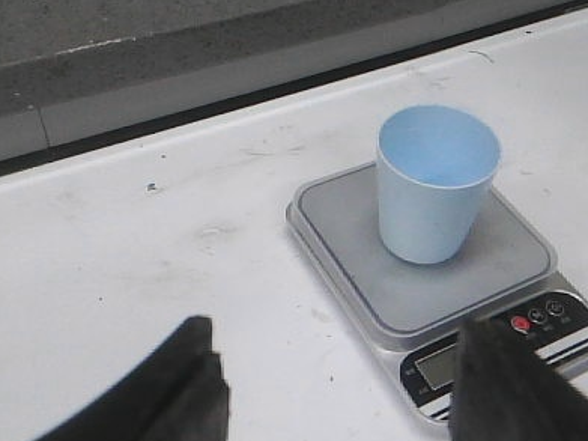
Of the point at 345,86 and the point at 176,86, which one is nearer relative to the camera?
the point at 176,86

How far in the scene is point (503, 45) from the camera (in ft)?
2.332

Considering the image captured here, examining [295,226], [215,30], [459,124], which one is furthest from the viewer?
[215,30]

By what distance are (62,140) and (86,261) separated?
12.2 cm

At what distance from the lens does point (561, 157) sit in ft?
1.959

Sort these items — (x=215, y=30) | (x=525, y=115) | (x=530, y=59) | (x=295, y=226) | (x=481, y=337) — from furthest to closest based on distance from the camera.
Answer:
(x=530, y=59), (x=525, y=115), (x=215, y=30), (x=295, y=226), (x=481, y=337)

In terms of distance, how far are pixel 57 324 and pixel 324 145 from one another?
9.79 inches

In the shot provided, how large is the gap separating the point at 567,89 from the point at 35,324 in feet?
1.599

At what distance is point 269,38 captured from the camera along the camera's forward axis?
60.0 centimetres

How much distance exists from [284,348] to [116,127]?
0.817 ft

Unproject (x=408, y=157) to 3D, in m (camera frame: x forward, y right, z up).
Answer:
(0.470, 0.074, 0.041)

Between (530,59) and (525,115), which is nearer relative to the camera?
(525,115)

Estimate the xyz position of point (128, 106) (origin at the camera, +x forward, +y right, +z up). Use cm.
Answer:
(60.0, -13.1, 9.1)

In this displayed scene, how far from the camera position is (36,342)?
47.8 centimetres

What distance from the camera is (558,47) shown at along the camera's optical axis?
70.8cm

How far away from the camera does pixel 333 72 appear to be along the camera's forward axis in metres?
0.673

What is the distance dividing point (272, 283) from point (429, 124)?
15.3 cm

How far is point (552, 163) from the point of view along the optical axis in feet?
1.945

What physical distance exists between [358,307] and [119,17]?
289 mm

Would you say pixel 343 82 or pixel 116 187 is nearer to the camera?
pixel 116 187

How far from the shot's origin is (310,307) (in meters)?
0.496

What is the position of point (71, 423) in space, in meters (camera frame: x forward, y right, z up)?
(0.085, -0.025, -0.022)

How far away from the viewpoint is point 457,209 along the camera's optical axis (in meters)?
0.428
